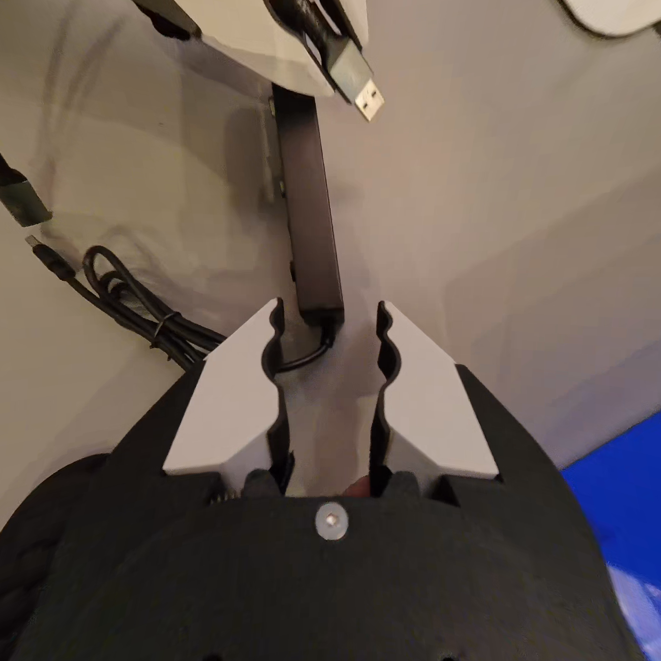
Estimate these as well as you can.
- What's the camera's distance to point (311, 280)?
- 12.5 centimeters.
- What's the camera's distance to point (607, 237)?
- 17.3 centimeters.
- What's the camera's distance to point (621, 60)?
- 18.5 centimeters.
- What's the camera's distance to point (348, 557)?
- 4.5 centimeters.
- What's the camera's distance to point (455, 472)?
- 6.2 centimeters.
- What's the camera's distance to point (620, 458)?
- 14.0 centimeters.
